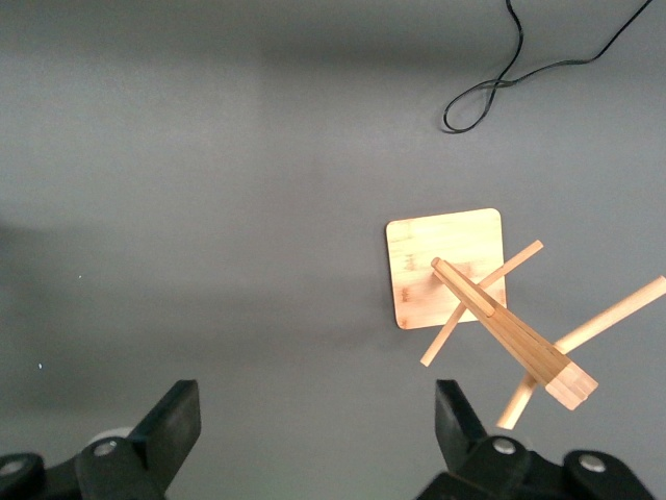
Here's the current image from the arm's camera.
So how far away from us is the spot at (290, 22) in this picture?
53.1 centimeters
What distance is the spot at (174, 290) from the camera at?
59.3 centimeters
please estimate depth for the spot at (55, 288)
59.4 centimeters
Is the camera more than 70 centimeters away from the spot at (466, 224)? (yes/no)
no
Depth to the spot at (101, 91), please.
54.7 centimeters
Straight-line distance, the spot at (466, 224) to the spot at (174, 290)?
43.3 centimeters
